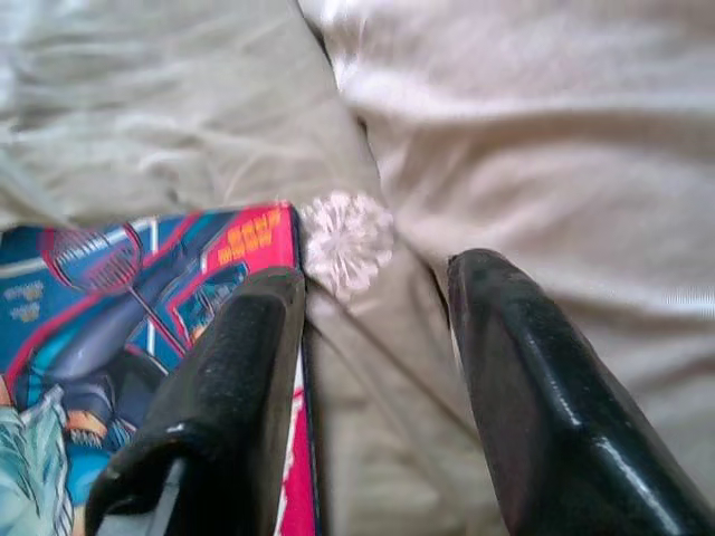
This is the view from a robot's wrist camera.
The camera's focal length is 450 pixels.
Operator: how far away is the surface at x=402, y=269 from the camera in this shot
Reply in plain English.
Robot: That's 22.3 cm.
Operator: The surface at x=640, y=241 vs the surface at x=142, y=382, which is nearer the lens? Reply in plain English.
Robot: The surface at x=640, y=241 is the nearer one.
Operator: From the surface at x=703, y=29, how far is the surface at x=640, y=241? Reply in plain English.
Robot: Roughly 8.2 cm.
